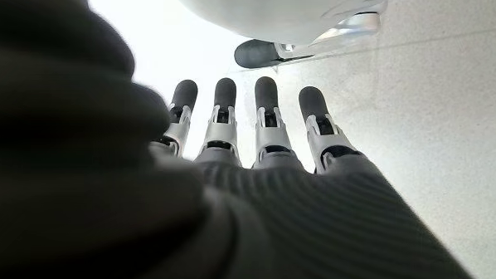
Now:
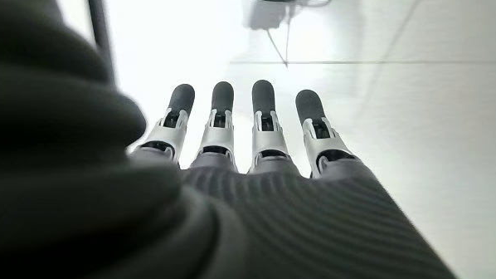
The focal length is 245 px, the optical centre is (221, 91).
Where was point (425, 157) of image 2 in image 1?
[361, 139]
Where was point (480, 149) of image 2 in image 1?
[407, 123]
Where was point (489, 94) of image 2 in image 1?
[399, 72]
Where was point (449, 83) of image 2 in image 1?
[361, 70]
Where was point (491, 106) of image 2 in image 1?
[404, 82]
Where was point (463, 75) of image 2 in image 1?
[370, 60]
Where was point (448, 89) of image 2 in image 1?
[361, 75]
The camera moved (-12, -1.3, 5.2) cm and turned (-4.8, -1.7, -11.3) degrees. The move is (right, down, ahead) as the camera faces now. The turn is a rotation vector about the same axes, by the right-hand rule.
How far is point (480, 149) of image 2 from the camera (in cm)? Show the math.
Same point in image 1: (407, 123)
Lens distortion: too large to triangulate
Depth ≈ 50.3 cm
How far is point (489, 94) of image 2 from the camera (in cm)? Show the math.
Same point in image 1: (399, 72)
Lens distortion: too large to triangulate
Depth ≈ 47.9 cm
